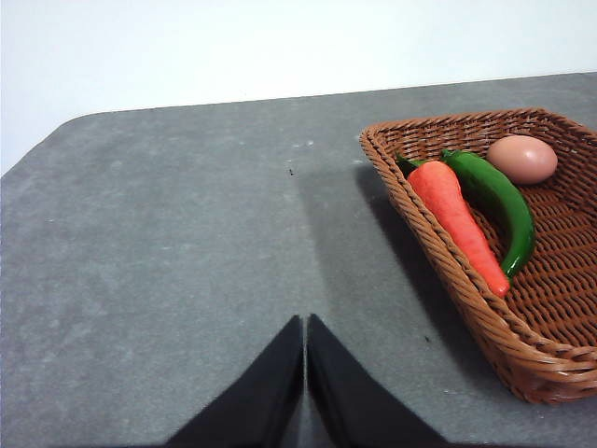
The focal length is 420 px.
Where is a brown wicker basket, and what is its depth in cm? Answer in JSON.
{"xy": [535, 333], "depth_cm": 18.5}
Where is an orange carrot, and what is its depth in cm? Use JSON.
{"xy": [434, 181], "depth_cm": 33.8}
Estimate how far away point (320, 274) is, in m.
0.328
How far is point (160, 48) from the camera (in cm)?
66.2
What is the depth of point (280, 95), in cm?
72.1
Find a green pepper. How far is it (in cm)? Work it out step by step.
Location: (488, 189)
Endpoints: (482, 211), (519, 191)
Apparent size = √((519 − 482)² + (211 − 191)²) = 42 px
True size ≈ 3.5 cm
Distance = focal length × true size / apparent size = 420 × 3.5 / 42 = 35.0 cm
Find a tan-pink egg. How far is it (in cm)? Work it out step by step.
Location: (527, 161)
Endpoints: (502, 138), (546, 178)
Apparent size = √((546 − 502)² + (178 − 138)²) = 59 px
True size ≈ 5.3 cm
Distance = focal length × true size / apparent size = 420 × 5.3 / 59 = 37.7 cm
